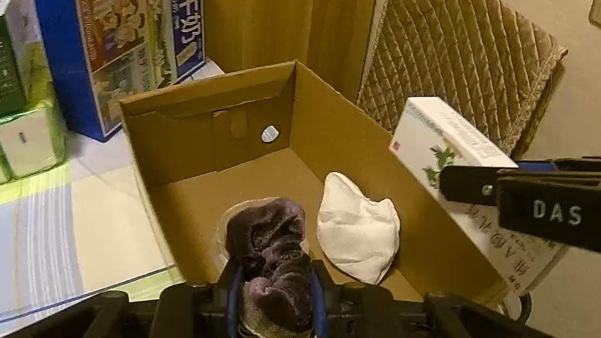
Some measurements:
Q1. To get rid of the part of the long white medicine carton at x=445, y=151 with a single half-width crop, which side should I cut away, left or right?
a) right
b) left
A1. a)

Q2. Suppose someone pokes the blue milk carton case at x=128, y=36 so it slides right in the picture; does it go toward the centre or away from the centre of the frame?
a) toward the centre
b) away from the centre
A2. a)

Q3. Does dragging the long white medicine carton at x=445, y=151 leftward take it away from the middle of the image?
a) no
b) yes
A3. a)

